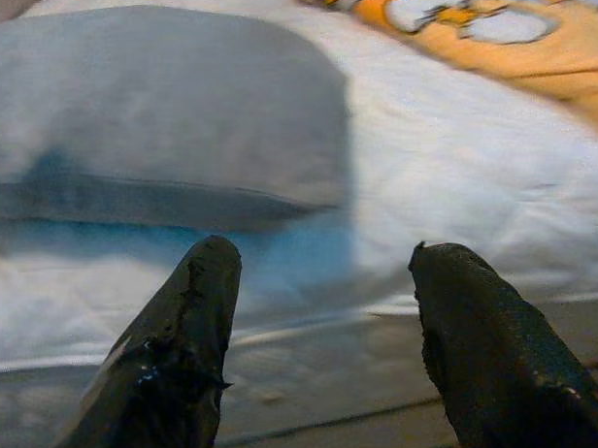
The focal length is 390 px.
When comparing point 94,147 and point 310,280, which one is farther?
point 310,280

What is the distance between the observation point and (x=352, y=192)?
0.355 m

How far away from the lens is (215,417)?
7.1cm

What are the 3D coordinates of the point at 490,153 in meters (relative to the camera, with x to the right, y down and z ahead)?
(0.183, -0.067, 0.377)

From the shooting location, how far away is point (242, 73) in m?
0.284

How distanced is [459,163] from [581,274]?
15.0cm

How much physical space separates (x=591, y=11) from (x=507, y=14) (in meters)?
0.126

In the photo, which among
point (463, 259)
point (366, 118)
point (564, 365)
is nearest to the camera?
point (564, 365)

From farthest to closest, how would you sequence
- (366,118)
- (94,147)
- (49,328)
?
(366,118) > (49,328) > (94,147)

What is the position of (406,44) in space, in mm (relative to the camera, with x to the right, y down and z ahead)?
(162, -273, 595)

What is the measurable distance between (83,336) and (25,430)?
13.8cm

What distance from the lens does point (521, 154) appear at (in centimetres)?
37.5

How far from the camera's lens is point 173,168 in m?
0.250

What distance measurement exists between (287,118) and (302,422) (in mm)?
341

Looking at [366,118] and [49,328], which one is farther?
[366,118]

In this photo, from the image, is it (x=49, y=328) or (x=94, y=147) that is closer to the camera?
(x=94, y=147)

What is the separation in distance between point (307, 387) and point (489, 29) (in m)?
0.519

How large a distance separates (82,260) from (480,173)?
1.178ft

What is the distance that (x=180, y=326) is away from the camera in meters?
0.065

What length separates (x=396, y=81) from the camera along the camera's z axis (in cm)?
50.4

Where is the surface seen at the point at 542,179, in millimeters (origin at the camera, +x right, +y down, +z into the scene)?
(223, -41, 362)

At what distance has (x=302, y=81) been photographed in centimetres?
29.2

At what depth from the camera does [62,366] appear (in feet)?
1.011
